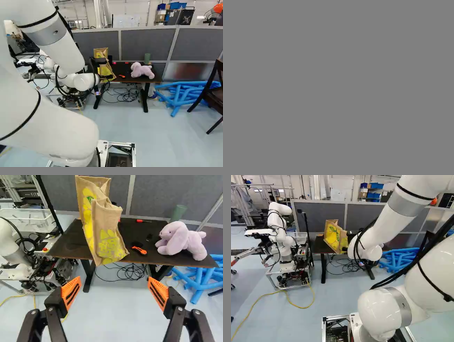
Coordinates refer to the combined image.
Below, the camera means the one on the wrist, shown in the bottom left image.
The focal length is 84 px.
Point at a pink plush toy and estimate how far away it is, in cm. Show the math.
Location: (181, 241)
Edge pixels: (159, 235), (201, 243)
Size in the image = sqrt((201 - 159)**2 + (243 - 235)**2) = 43 px
Actual size ~ 24.0 cm
Distance from the camera = focal length * actual size / size in the image = 84 * 24.0 / 43 = 46.9 cm
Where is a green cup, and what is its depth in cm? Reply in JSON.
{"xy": [178, 213], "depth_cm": 80.7}
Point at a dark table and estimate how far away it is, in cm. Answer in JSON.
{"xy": [69, 243], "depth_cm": 58.7}
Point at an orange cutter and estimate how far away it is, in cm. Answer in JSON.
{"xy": [139, 250], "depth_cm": 54.1}
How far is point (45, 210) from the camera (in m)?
0.81
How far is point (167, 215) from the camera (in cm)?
92.8
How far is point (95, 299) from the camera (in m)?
0.94
